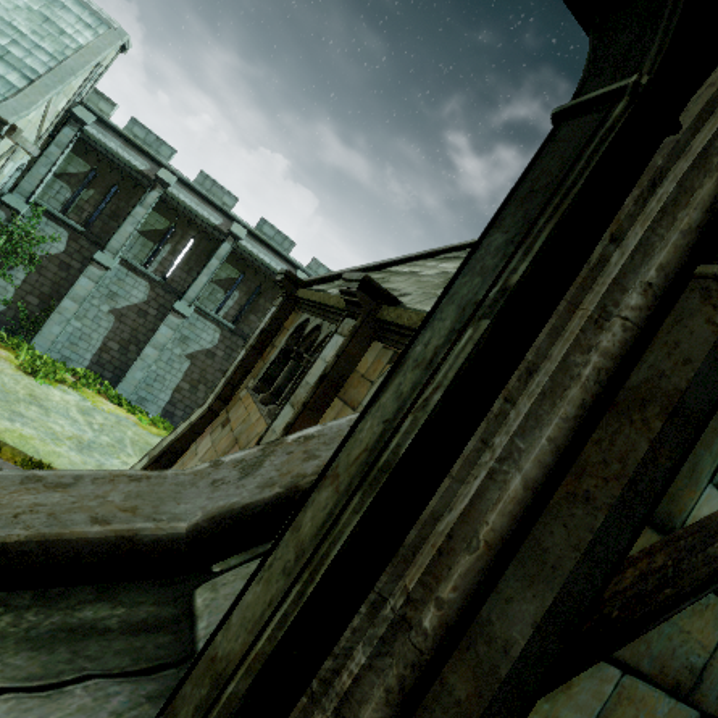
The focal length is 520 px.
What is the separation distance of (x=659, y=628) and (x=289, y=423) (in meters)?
5.13

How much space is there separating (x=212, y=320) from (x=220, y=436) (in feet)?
56.7

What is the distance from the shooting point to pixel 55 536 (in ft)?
5.60

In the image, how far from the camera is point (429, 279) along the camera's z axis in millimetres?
8262

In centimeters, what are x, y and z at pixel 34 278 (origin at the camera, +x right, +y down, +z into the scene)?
(-1363, -337, 2352)

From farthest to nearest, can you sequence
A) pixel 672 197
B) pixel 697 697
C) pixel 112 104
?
1. pixel 112 104
2. pixel 697 697
3. pixel 672 197

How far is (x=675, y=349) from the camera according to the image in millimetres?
1056

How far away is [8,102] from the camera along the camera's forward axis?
731 inches

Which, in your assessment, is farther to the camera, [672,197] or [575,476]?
[672,197]

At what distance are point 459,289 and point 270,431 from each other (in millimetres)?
5886

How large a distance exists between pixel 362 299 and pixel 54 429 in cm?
1562

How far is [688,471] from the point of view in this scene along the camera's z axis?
1.49m

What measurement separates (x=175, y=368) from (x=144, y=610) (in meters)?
25.4

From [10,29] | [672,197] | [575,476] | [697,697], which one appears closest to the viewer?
[575,476]

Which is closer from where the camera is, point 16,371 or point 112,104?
point 16,371

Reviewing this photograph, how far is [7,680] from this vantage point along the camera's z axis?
1.37 meters

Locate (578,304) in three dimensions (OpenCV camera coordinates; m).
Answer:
(0.52, -0.13, 1.18)

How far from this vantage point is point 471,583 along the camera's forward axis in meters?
1.03

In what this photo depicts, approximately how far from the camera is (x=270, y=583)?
123cm

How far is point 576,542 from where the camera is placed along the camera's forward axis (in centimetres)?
102

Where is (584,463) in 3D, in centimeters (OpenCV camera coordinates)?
(49, 23, 107)

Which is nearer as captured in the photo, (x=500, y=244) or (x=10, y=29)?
(x=500, y=244)

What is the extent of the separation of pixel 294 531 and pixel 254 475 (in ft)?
2.90
